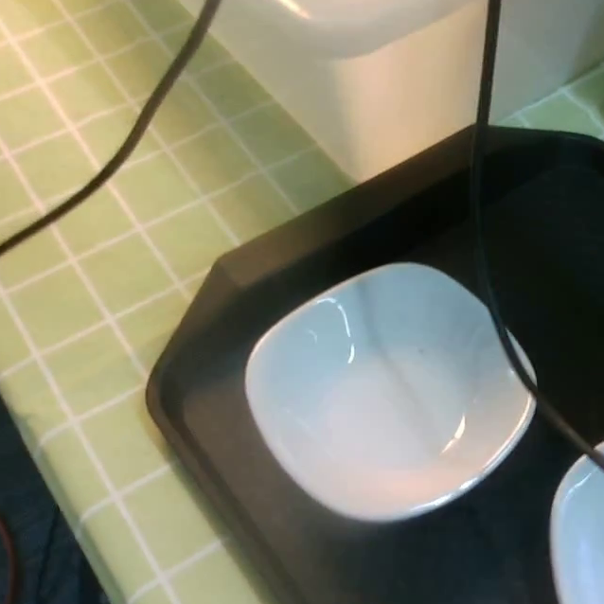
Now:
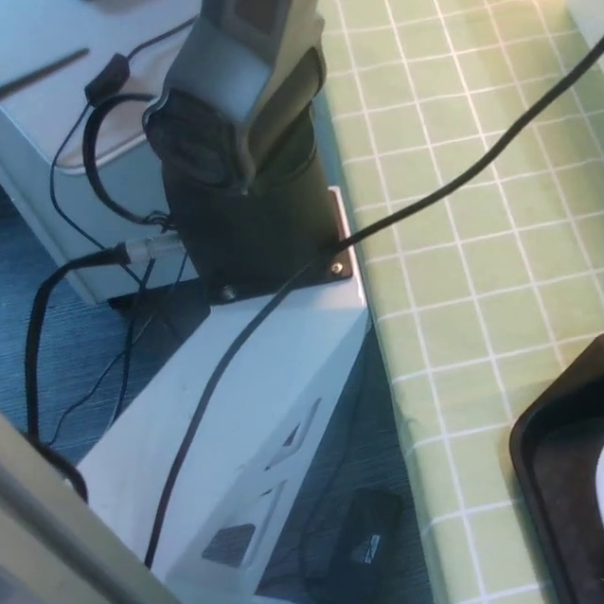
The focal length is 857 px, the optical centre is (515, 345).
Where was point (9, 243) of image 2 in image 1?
out of view
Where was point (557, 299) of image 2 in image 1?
[170, 237]
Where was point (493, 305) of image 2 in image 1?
[97, 263]
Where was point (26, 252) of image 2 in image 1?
out of view
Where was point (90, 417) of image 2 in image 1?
out of view
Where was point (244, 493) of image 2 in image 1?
out of view
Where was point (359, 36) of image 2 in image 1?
out of view
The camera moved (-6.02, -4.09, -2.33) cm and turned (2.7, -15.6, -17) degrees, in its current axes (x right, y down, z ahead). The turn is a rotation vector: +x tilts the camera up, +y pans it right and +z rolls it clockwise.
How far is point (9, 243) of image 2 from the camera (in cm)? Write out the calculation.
Same point in image 1: out of view, so can't triangulate
Depth ≈ 144.5 cm
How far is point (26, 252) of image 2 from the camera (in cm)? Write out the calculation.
Same point in image 1: out of view, so can't triangulate
Depth ≈ 143.1 cm
